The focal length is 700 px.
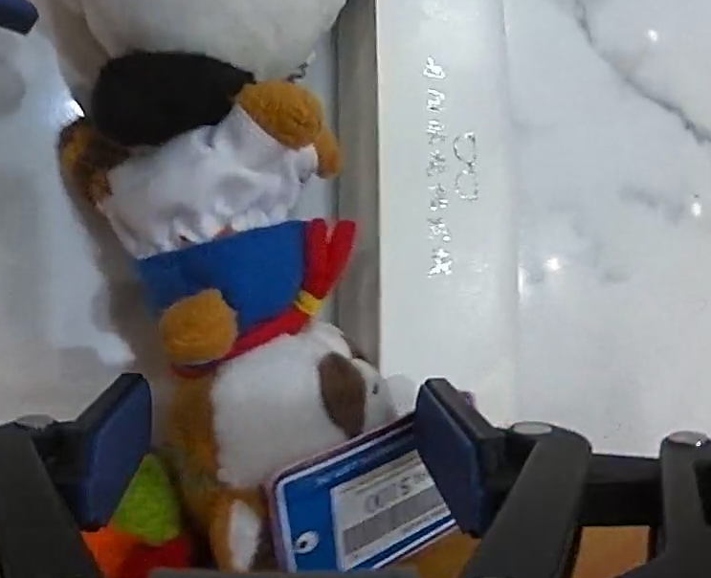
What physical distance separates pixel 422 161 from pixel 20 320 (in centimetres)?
12.5

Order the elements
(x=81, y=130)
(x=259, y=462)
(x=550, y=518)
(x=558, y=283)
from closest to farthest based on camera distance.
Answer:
(x=550, y=518), (x=259, y=462), (x=81, y=130), (x=558, y=283)

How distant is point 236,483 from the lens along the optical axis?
0.493 feet

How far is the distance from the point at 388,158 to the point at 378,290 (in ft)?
0.125

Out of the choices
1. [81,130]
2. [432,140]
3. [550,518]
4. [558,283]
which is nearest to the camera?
[550,518]

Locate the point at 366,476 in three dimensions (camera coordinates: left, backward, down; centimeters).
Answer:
(-0.3, -15.5, 4.1)

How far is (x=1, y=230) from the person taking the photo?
18.5cm

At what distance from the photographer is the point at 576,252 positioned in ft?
0.897

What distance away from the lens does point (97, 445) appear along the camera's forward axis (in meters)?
0.100

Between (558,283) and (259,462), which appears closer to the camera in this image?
(259,462)

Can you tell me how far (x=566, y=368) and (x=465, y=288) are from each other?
8.0 centimetres

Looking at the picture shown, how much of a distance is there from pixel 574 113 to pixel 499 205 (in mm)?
85

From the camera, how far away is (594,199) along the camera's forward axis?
279mm

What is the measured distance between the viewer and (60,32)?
0.632 feet

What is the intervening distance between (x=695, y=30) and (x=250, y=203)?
278 millimetres

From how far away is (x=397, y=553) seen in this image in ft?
0.557

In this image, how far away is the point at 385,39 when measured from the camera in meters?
0.205

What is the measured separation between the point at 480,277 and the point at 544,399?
2.91 inches

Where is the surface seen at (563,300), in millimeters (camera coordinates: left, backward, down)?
(-80, -269, 5)

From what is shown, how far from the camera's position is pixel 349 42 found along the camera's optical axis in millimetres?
215

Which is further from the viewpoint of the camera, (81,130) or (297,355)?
(81,130)

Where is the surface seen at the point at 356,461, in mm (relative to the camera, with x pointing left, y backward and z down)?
(-1, -153, 38)

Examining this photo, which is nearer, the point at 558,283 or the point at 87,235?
the point at 87,235
